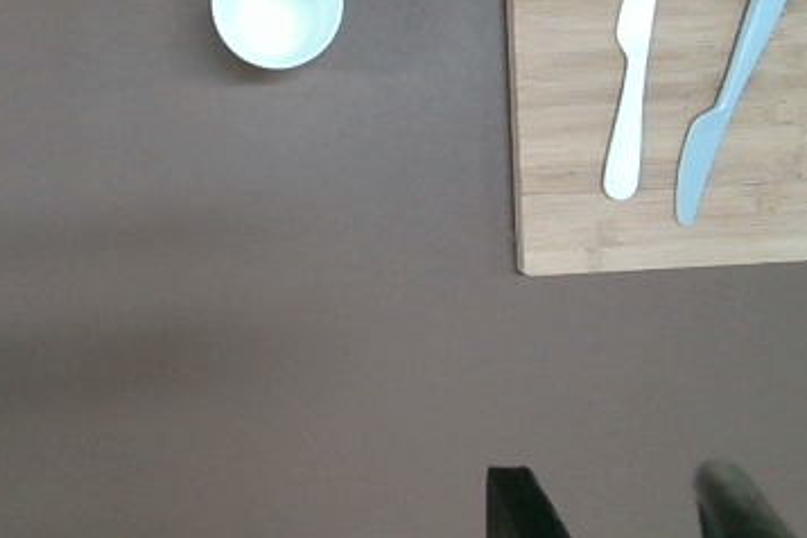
| the white cup range from camera | 57 cm |
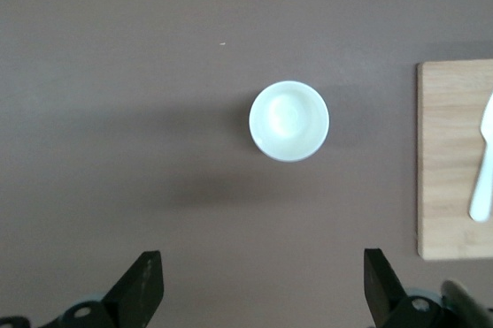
| the white cup range from camera | 39 cm |
